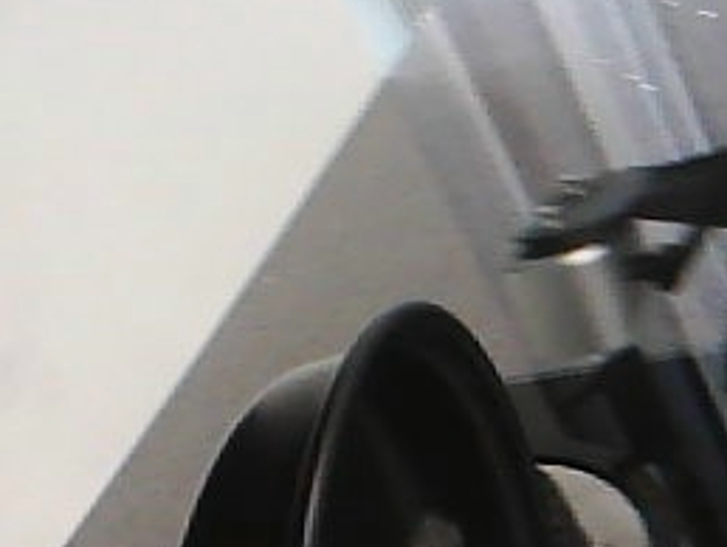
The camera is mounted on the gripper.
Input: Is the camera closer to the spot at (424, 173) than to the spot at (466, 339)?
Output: no
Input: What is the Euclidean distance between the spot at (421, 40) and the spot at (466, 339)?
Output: 995 millimetres
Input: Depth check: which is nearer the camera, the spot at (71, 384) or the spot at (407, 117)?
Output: the spot at (71, 384)
